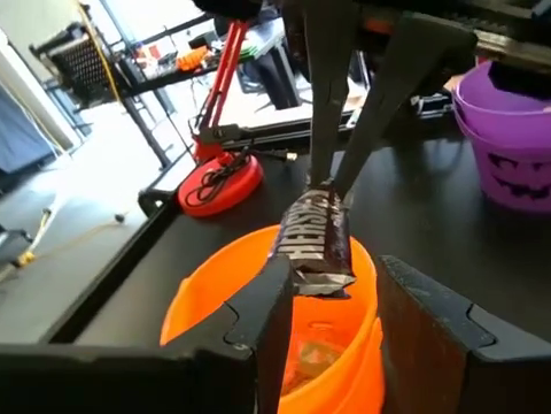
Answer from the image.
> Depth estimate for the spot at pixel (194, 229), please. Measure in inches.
It's 22.5 inches away.
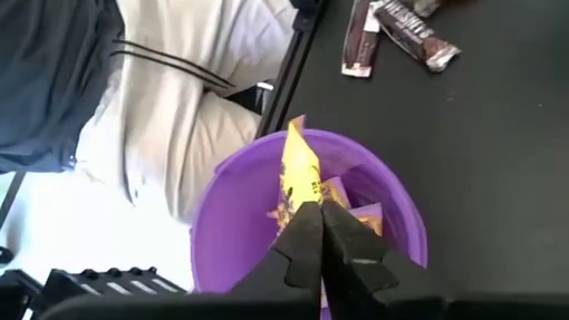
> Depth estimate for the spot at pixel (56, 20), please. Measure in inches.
It's 20.2 inches away.
